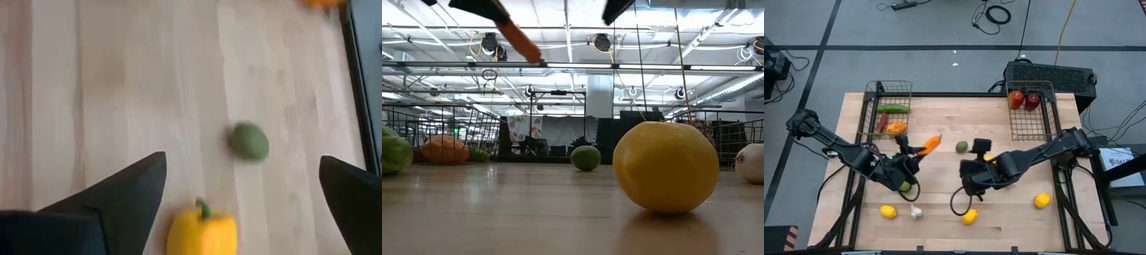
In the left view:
What move in the gripper's own frame would carry the fingertips to the yellow pepper located at (201, 231)?
a. 3.3 centimetres left / 13.7 centimetres up / 9.8 centimetres forward b. 3.3 centimetres left / 13.7 centimetres down / 9.8 centimetres forward c. 3.3 centimetres right / 13.7 centimetres up / 9.8 centimetres forward d. 3.3 centimetres right / 13.7 centimetres down / 9.8 centimetres forward
b

Q: lateral offset of the small green fruit located at (249, 141) from the end effector's fingertips.
a. 2.2 centimetres right b. 2.2 centimetres left
a

What forward advance puts the fingertips level with the small green fruit located at (249, 141)?
a. 19.8 centimetres b. 43.2 centimetres
a

